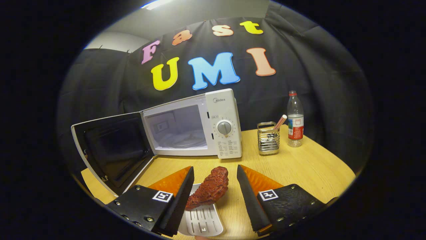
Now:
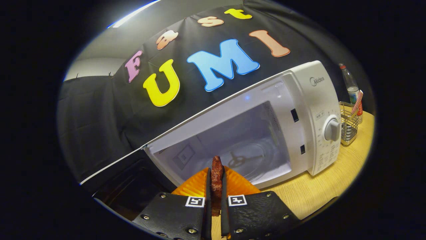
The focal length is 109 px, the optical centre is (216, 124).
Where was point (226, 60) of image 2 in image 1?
[215, 69]
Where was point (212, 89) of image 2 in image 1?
[197, 88]
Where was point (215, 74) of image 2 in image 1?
[203, 78]
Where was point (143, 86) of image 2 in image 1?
[151, 71]
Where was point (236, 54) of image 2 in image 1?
[225, 67]
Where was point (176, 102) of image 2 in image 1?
[170, 90]
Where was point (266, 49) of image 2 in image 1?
[254, 67]
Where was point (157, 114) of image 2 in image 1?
[153, 95]
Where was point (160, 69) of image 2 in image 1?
[167, 62]
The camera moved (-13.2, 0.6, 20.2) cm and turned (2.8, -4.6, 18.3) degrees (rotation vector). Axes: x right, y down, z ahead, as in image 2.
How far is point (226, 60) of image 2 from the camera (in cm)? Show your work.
Same point in image 1: (215, 69)
Lens distortion: too large to triangulate
Depth by eye: about 48.7 cm
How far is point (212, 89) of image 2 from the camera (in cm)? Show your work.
Same point in image 1: (197, 88)
Lens distortion: too large to triangulate
Depth by eye: about 53.6 cm
